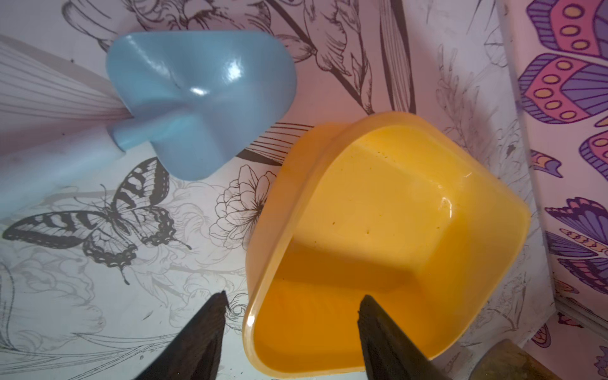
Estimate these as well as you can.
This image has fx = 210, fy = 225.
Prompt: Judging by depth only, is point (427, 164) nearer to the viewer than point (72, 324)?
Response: no

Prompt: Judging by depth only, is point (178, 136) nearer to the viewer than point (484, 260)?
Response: yes

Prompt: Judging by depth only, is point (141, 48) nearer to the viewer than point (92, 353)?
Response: yes

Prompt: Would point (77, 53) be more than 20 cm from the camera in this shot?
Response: no

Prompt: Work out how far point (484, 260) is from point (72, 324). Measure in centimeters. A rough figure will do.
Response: roughly 34 cm

